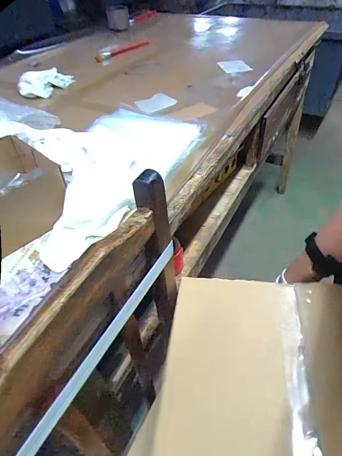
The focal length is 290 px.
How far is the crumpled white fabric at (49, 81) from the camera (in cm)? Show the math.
Endpoints: (17, 87), (75, 79)
Real size ≈ 18.0 cm
Size in the image = √((75 − 17)² + (87 − 79)²) = 59 px
Distance from the camera = focal length × real size ÷ size in the image = 290 × 18.0 ÷ 59 = 88.5 cm
